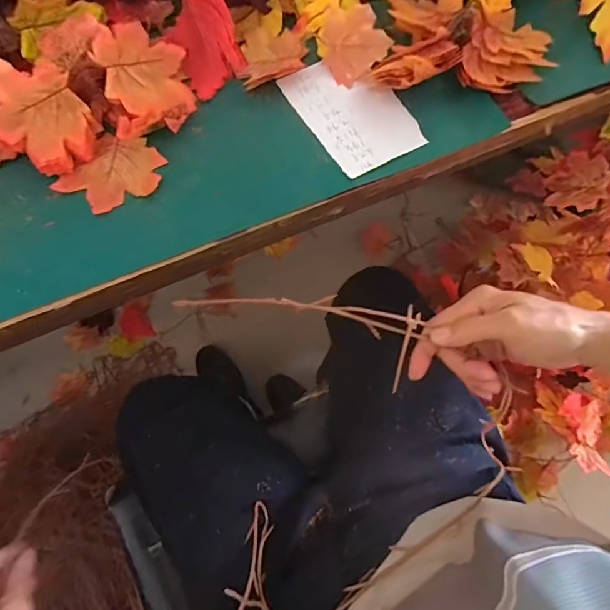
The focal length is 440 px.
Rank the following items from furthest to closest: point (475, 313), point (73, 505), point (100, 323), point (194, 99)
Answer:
1. point (100, 323)
2. point (73, 505)
3. point (194, 99)
4. point (475, 313)

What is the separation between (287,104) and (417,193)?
0.778 metres

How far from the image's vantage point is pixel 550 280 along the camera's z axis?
66.8cm

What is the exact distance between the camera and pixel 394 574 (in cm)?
36.6

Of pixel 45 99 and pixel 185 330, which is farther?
pixel 185 330

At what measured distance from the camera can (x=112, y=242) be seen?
0.386m

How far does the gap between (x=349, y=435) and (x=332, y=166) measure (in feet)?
1.062

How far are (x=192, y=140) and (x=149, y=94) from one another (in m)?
0.056

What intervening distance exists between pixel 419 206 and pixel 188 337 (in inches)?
26.51

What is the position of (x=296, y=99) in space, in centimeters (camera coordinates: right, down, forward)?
(-0.8, -20.6, 43.2)

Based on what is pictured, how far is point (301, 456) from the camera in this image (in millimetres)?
604

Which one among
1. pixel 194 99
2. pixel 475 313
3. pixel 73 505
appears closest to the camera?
pixel 475 313

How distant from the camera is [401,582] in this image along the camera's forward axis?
13.96 inches

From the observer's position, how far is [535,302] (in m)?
0.333

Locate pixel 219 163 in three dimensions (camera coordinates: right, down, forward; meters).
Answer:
(-0.080, -0.133, 0.406)

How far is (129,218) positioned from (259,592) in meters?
0.357

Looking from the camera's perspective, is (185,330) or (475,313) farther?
(185,330)

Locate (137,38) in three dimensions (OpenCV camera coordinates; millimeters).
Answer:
(-160, -254, 408)

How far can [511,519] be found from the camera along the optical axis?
0.359m

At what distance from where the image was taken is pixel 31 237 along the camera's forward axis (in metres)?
0.379

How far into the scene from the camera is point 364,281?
67.9 centimetres

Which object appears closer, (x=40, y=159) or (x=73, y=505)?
(x=40, y=159)

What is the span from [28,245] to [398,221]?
91.9 cm
